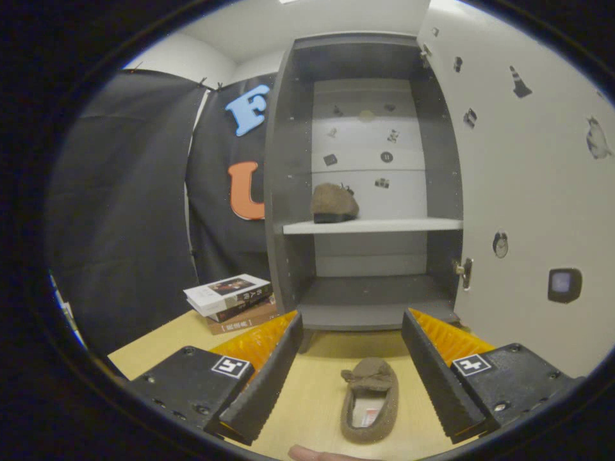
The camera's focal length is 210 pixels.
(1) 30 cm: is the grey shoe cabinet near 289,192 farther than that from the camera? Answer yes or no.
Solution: yes
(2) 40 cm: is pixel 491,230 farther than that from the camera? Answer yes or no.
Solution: no
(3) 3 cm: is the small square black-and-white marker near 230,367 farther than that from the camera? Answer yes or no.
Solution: yes
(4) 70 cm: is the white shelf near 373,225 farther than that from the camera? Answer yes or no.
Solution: no
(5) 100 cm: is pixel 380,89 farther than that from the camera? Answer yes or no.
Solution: no
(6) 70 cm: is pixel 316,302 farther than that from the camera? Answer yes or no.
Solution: no
